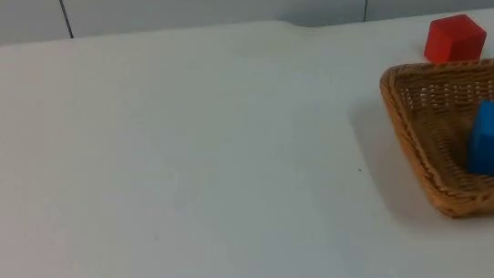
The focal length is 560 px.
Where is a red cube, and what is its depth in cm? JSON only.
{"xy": [457, 39], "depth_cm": 65.8}
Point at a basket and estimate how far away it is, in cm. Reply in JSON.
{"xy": [432, 101], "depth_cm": 60.1}
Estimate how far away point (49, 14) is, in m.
0.696
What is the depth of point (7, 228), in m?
0.504
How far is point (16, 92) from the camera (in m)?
0.642
